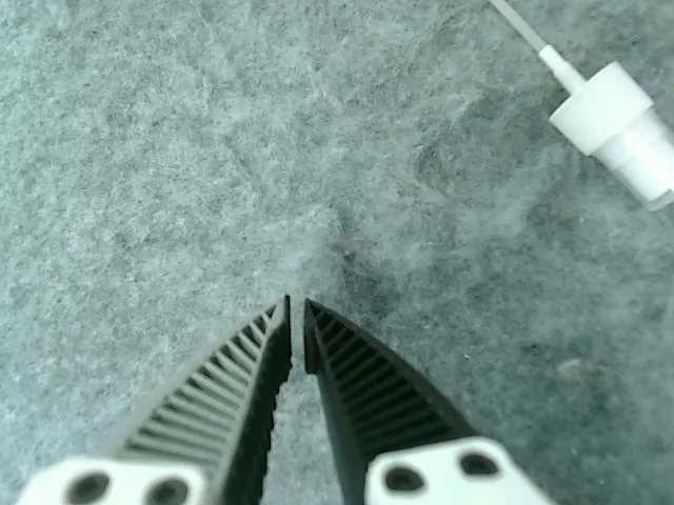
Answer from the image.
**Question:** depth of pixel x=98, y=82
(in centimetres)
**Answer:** That's 18.1 cm.

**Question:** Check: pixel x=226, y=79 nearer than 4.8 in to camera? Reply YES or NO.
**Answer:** NO

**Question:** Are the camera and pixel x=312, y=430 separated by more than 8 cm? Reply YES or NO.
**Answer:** YES

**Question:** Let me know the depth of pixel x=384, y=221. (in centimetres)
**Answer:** 15.6 cm or so.

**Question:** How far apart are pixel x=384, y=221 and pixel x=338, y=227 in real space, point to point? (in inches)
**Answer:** About 0.6 in.

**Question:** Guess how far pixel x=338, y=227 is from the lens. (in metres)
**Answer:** 0.157 m.

